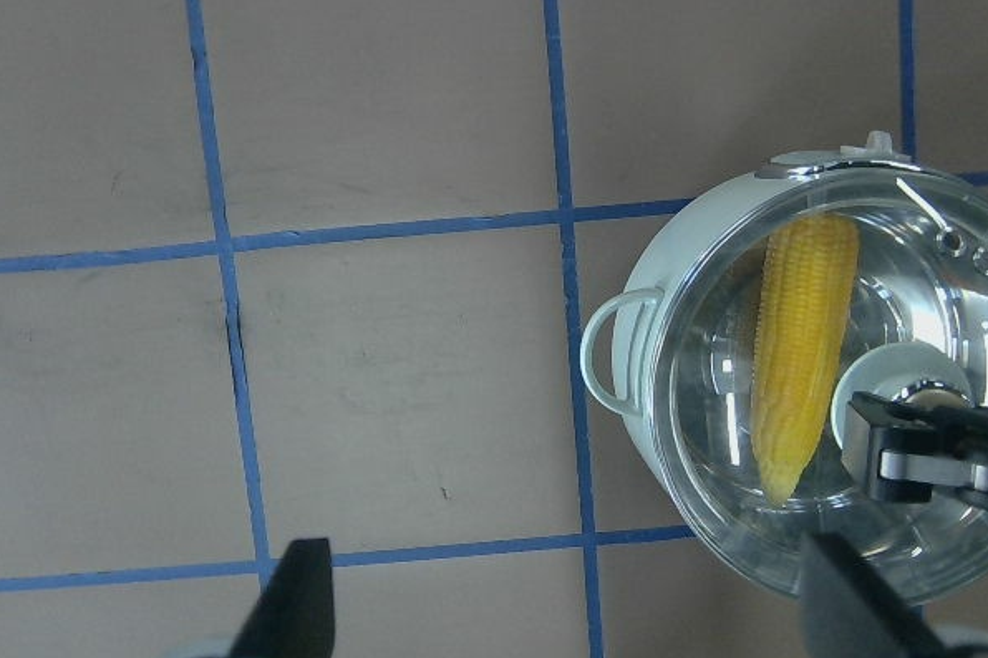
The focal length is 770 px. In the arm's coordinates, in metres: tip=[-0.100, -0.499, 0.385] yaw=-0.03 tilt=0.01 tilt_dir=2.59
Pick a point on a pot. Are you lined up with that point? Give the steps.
Pot: at (662, 307)
Spot straight below the gripper: (520, 303)
Error right in the picture ~ 0.074 m
Error up in the picture ~ 0.014 m
Picture right, in the arm's axes = (cos(yaw), sin(yaw)) = (cos(-0.03), sin(-0.03)) = (1.000, -0.030)
Picture up, in the arm's axes = (-sin(yaw), cos(yaw)) = (0.030, 1.000)
Move = error right * picture right + error up * picture up = 0.074 * (1.000, -0.030) + 0.014 * (0.030, 1.000) = (0.074, 0.012) m
Goal = tip + move = (-0.100, -0.499) + (0.074, 0.012) = (-0.026, -0.487) m
Distance to move = sqrt(0.074**2 + 0.012**2) = 0.075 m
Lined up (within 0.02 m)? 0.075 >= 0.02, so no
